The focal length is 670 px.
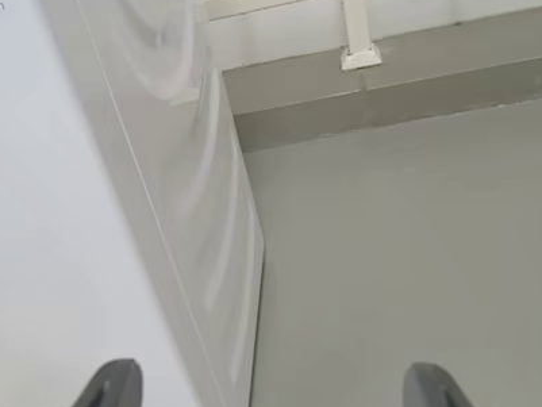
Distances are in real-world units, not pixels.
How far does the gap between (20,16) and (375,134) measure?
0.816 meters

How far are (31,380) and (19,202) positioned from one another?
0.504 ft

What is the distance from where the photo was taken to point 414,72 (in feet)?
3.563

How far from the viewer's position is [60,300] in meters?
0.427

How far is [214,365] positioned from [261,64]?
0.770 meters

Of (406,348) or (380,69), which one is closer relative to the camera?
(406,348)

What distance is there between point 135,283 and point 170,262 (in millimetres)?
55

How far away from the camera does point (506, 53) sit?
42.25 inches

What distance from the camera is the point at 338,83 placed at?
3.597 ft

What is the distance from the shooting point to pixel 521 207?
0.822 metres

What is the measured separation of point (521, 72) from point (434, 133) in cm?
16.3

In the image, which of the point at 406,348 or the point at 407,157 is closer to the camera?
the point at 406,348

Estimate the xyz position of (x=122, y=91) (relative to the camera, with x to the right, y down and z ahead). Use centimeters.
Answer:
(-9.6, -7.2, 42.8)

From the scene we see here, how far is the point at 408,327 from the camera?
68.2 cm

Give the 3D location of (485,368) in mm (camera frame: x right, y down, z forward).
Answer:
(202, 154, 607)

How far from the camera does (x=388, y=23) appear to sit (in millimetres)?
1199

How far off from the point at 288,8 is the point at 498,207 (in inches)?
20.56

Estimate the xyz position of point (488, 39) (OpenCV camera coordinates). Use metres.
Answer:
(0.363, -0.272, 1.132)

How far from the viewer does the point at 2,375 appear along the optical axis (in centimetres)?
46.7

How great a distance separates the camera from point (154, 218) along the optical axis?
1.474 feet
